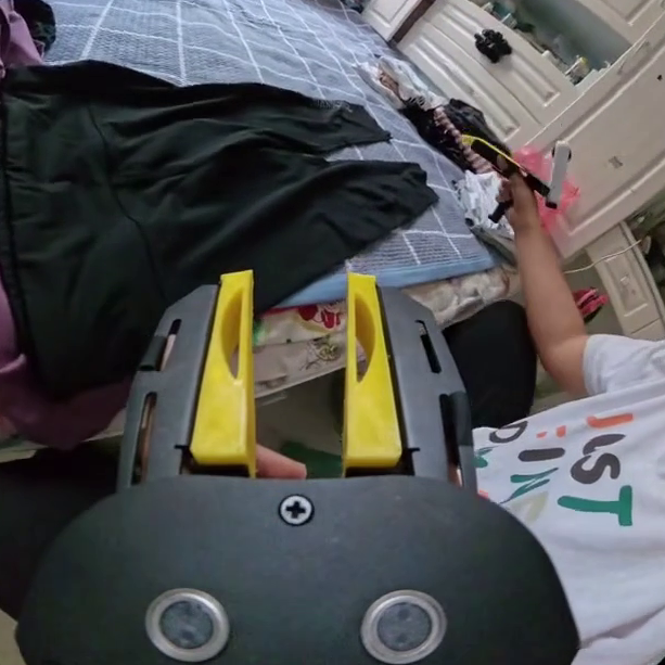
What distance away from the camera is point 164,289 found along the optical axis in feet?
0.761

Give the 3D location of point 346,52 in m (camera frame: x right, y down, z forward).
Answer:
(0.084, -1.050, 0.845)

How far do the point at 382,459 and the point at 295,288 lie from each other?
0.899 ft

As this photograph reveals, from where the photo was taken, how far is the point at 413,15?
1.038m

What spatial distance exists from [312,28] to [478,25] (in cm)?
85.7

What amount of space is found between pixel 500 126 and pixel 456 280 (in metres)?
1.013

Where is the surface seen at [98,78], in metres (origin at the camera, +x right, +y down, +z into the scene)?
(-0.266, -0.278, 0.197)

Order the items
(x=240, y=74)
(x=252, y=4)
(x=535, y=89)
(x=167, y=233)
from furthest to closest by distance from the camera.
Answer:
(x=535, y=89) → (x=252, y=4) → (x=240, y=74) → (x=167, y=233)

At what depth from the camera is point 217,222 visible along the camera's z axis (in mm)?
289

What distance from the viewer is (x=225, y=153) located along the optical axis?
311mm

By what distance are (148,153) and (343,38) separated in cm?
131.3

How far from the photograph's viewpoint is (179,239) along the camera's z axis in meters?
0.255

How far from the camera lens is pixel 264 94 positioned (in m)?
0.423

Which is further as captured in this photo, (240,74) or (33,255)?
(240,74)

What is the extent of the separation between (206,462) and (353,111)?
80.8 cm

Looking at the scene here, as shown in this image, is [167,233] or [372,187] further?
[372,187]

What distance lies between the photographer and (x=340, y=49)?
0.828 meters

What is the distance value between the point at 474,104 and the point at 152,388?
161.2 cm

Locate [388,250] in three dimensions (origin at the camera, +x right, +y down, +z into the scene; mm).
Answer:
(93, -131, 478)

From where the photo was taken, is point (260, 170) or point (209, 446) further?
point (260, 170)

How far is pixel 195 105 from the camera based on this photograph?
302 millimetres

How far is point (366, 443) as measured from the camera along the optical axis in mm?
72

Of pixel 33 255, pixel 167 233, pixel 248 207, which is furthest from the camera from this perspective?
pixel 248 207
